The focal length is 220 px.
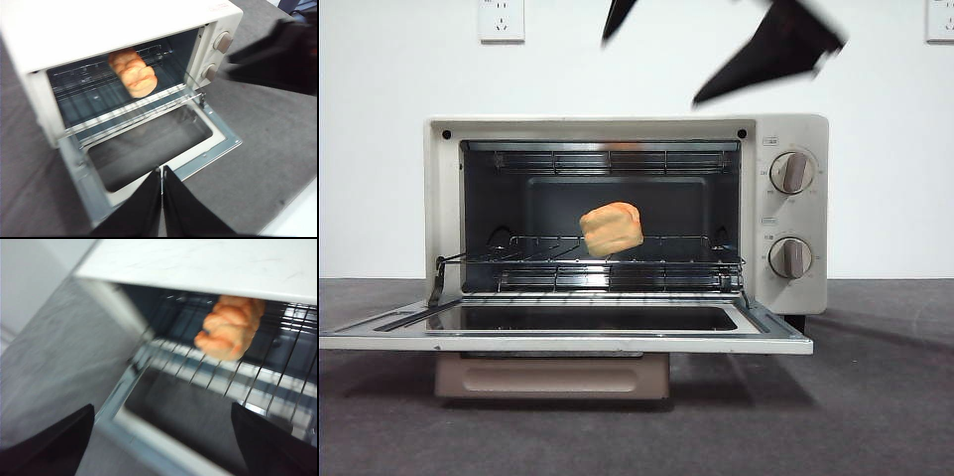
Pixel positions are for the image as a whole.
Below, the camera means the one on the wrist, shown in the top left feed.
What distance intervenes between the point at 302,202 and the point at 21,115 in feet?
1.82

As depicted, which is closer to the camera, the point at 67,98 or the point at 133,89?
the point at 133,89

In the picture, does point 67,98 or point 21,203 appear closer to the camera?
point 21,203

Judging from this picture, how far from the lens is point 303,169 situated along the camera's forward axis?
1.525ft

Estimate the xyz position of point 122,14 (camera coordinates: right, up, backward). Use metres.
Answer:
(-0.056, 0.152, -0.326)

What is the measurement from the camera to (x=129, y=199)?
3.36 inches

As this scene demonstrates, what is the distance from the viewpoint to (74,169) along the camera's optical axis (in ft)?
1.14

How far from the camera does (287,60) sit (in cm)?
21.1

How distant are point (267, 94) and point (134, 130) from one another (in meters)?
0.36

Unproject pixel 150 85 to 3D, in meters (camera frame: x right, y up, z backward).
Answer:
(-0.021, 0.059, -0.405)

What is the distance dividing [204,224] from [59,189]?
1.161ft

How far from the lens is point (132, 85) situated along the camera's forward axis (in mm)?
386

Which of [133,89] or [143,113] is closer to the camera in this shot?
[133,89]

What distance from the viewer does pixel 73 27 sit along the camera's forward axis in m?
0.29

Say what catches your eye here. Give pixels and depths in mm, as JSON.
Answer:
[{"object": "bread", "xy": [133, 74], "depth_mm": 381}]

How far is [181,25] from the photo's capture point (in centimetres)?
33.0

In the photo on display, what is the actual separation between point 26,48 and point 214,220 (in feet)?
0.90

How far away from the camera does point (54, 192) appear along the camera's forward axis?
0.36 metres
